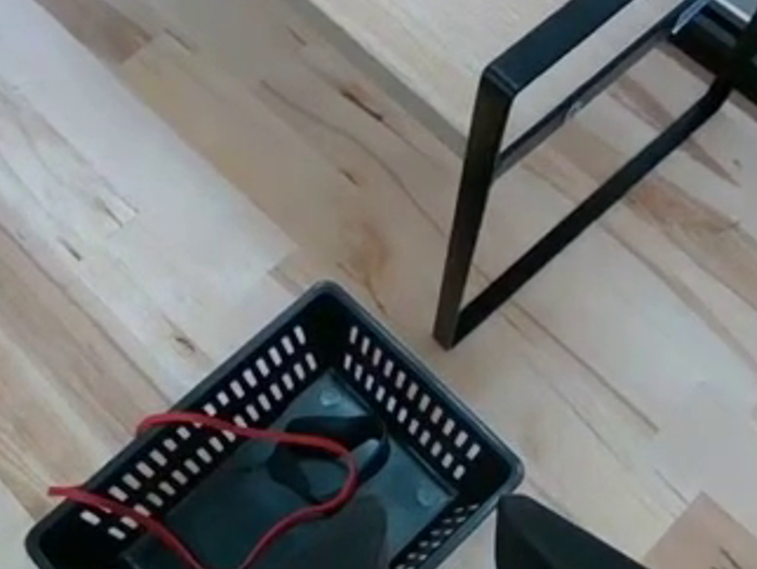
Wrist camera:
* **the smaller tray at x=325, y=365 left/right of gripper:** left
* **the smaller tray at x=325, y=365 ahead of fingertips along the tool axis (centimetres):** 23
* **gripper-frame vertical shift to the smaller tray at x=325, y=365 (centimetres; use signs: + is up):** -5
